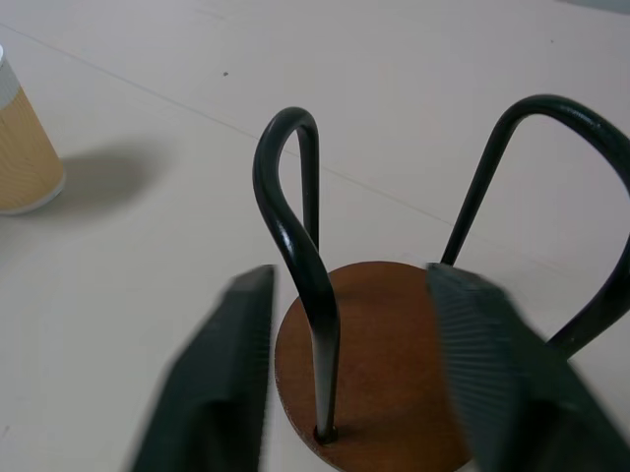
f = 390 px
1. What's the range from the camera to pixel <98, 221>? (in centimetres)
Approximately 25.1cm.
2. In terms of distance to the camera, which is greater: pixel <617, 307> or pixel <394, 223>?
Pixel <394, 223> lies farther out.
3. Please report the distance between the lens and pixel <472, 282>. (in centimetres)
Estimated at 8.4cm.
4. Could you tell me how far apart pixel <472, 282> and pixel <377, 172> really are? (in centimetres)
About 19.7cm, straight-line.
5. Tell me the distance between the camera and pixel <377, 172>. (in centimetres)
The depth is 27.3cm.
6. Pick the nearer of pixel <39, 159> and pixel <160, 95>.
Pixel <39, 159> sits closer.
7. I want to know how far pixel <98, 221> is from pixel <394, 223>. (in centimetres)
About 19.1cm.
